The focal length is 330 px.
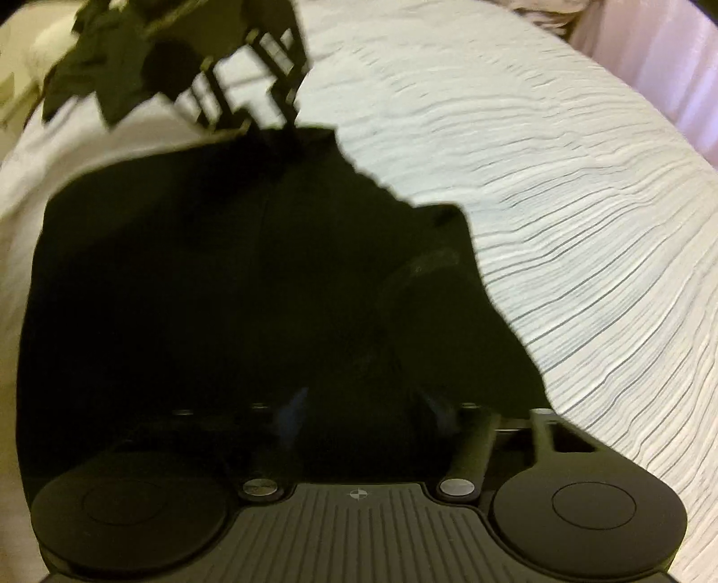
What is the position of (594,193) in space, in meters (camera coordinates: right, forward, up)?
(0.275, 0.286, 0.127)

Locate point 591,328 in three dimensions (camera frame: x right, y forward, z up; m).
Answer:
(0.198, 0.222, -0.019)

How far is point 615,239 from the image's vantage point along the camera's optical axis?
26.1cm

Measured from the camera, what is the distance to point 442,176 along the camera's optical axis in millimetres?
277

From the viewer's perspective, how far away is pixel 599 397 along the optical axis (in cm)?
19.4

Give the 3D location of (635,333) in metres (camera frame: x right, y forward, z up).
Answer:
(0.255, 0.215, -0.025)

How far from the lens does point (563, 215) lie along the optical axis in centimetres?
27.0

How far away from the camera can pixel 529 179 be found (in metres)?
0.283

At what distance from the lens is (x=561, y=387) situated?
0.660 feet

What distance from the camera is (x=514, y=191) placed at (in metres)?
0.275

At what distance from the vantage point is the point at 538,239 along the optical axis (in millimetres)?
256

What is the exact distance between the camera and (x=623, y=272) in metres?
0.245
